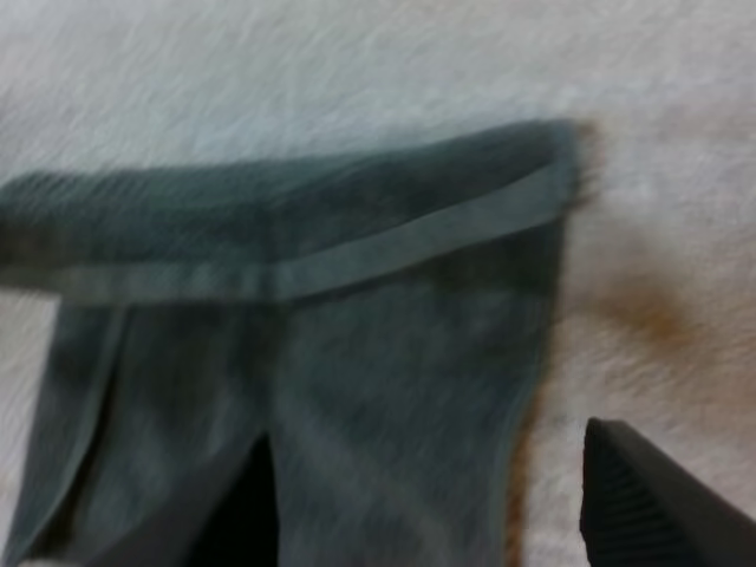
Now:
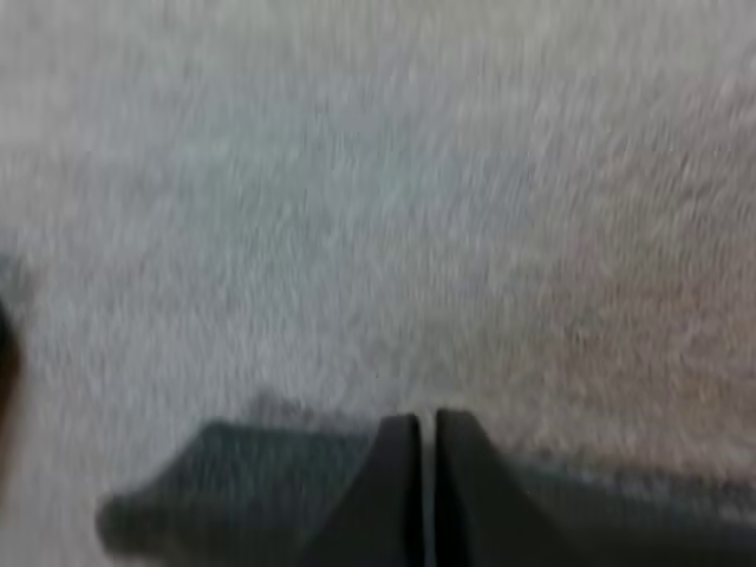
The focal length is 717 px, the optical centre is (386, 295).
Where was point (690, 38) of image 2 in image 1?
out of view
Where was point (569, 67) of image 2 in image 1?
out of view
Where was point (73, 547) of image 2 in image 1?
out of view
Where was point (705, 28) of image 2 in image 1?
out of view
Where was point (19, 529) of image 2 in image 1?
out of view
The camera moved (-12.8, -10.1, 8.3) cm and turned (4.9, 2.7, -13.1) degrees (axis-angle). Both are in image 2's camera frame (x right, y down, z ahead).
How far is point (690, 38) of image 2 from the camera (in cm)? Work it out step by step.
Match in image 1: out of view, so can't triangulate
Depth ≈ 28.7 cm
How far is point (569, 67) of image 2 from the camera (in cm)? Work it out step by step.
Match in image 1: out of view, so can't triangulate
Depth ≈ 30.1 cm
